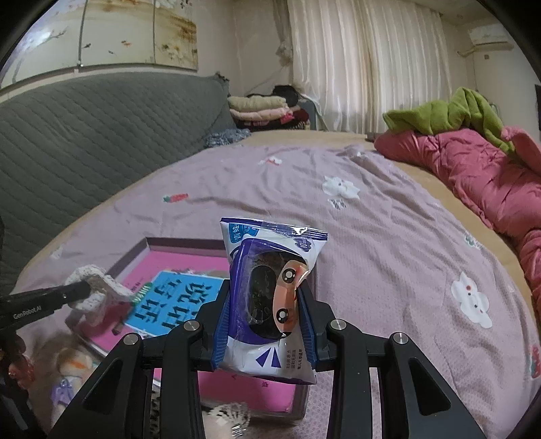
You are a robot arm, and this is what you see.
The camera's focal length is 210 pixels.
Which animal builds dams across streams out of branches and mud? The beaver
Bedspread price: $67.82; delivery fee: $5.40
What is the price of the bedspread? $67.82
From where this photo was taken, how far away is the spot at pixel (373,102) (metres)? 1.953 meters
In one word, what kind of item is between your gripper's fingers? Packet
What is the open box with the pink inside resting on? The open box is resting on the bed.
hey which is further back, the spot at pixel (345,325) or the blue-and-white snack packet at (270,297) The blue-and-white snack packet at (270,297)
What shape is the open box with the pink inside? The open box is rectangular.
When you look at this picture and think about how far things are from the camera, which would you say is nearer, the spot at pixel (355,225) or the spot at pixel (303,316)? The spot at pixel (303,316)
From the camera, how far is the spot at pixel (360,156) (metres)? 0.627 meters
